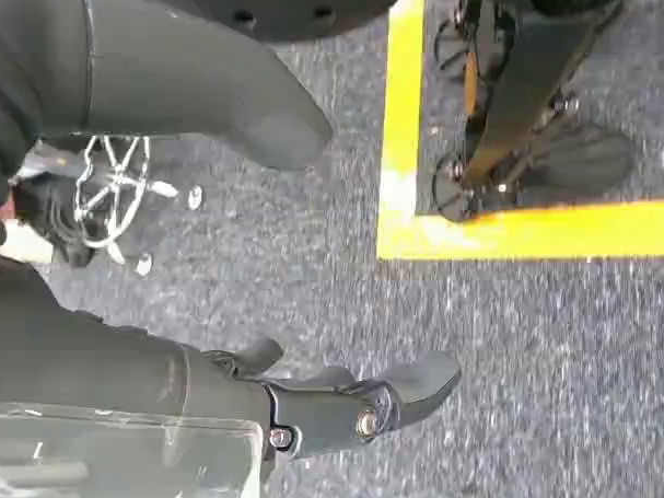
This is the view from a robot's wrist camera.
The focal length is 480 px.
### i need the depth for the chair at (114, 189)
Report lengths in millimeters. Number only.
1143

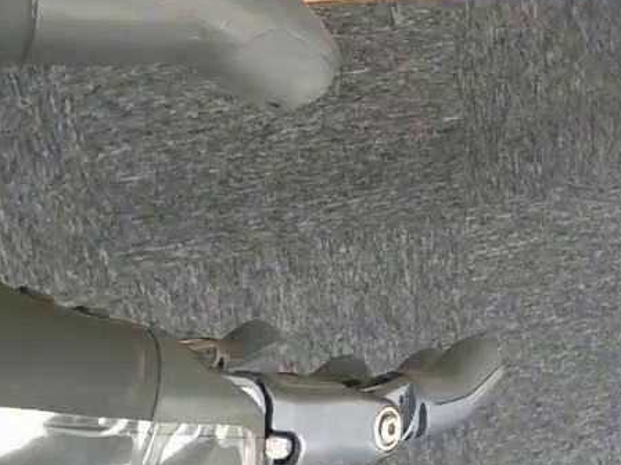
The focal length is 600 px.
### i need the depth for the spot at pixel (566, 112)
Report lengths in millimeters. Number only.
931

